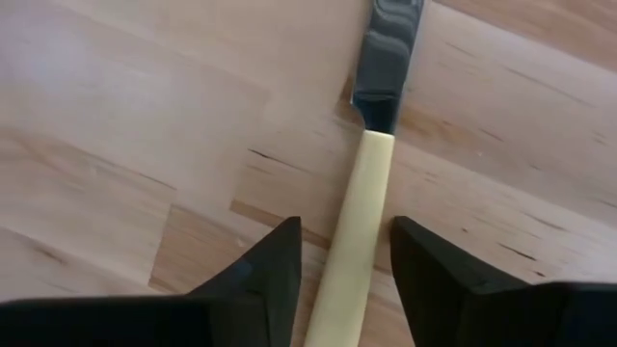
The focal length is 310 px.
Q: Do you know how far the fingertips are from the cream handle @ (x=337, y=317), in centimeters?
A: 2.9 centimetres
